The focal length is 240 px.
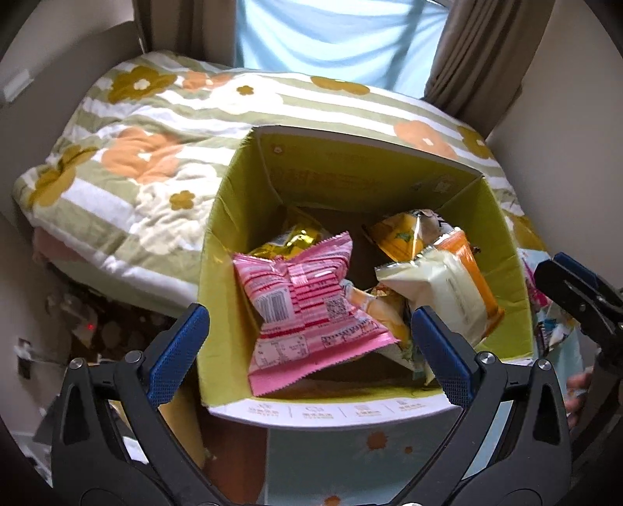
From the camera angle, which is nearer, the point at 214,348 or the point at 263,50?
the point at 214,348

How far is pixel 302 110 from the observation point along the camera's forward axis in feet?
2.549

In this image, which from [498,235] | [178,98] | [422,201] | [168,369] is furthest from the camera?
[178,98]

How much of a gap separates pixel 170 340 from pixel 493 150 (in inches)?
62.90

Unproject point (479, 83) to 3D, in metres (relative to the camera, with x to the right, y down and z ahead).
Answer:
(0.938, -0.874, 0.851)

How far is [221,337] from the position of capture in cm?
14.5

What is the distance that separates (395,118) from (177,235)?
890 mm

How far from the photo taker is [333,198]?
307 mm

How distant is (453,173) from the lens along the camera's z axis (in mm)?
256

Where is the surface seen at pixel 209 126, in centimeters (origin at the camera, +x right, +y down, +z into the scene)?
(-33.2, -37.7, 67.6)

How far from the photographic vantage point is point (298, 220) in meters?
0.279

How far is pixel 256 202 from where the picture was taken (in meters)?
0.256

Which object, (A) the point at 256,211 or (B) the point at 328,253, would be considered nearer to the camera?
(B) the point at 328,253

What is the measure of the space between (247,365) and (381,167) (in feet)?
0.791

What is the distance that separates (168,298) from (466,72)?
1587 millimetres

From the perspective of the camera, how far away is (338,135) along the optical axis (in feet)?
0.752

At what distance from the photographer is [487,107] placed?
93.4 centimetres
